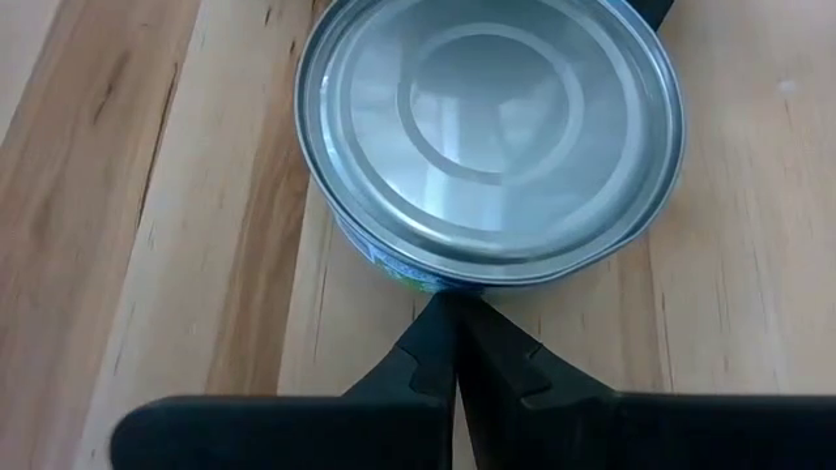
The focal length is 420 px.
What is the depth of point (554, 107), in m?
0.09
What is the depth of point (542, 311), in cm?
11.2
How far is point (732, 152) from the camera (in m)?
0.13
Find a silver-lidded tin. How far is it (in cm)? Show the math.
Location: (491, 122)
Edges: (302, 145), (683, 145)
Apparent span = 683 - 302 = 381 px
True span ≈ 8.1 cm
Depth = focal length · true span / apparent span = 420 · 8.1 / 381 = 8.9 cm
